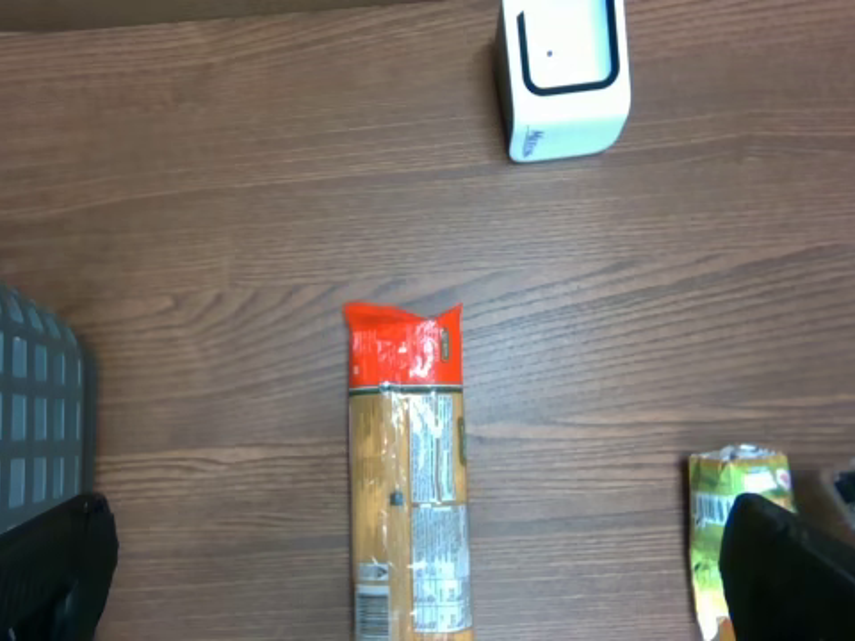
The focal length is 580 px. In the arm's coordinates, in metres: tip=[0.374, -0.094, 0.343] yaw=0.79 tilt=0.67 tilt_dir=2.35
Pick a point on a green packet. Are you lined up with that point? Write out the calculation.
Green packet: at (736, 470)
Where the gripper would land, going straight down: (403, 468)
Error right in the picture: about 0.231 m
Error up in the picture: about 0.000 m
Picture right, in the arm's axes = (cos(yaw), sin(yaw)) = (cos(0.79), sin(0.79)) = (0.704, 0.710)
Picture up, in the arm's axes = (-sin(yaw), cos(yaw)) = (-0.710, 0.704)
Move = error right * picture right + error up * picture up = 0.231 * (0.704, 0.710) + 0.000 * (-0.710, 0.704) = (0.163, 0.164) m
Target = tip + move = (0.374, -0.094) + (0.163, 0.164) = (0.537, 0.070) m
Distance to move = sqrt(0.163^2 + 0.164^2) = 0.231 m
Lined up (within 0.02 m)? 0.231 >= 0.02, so no
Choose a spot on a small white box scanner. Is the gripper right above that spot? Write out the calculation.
Small white box scanner: at (561, 36)
Where the gripper would land, going straight down: (403, 468)
Error right in the picture: about 0.113 m
Error up in the picture: about 0.312 m
Picture right, in the arm's axes = (cos(yaw), sin(yaw)) = (cos(0.79), sin(0.79)) = (0.704, 0.710)
Picture up, in the arm's axes = (-sin(yaw), cos(yaw)) = (-0.710, 0.704)
Move = error right * picture right + error up * picture up = 0.113 * (0.704, 0.710) + 0.312 * (-0.710, 0.704) = (-0.142, 0.300) m
Target = tip + move = (0.374, -0.094) + (-0.142, 0.300) = (0.232, 0.206) m
Distance to move = sqrt((-0.142)^2 + 0.300^2) = 0.332 m
Lined up (within 0.02 m)? 0.332 >= 0.02, so no
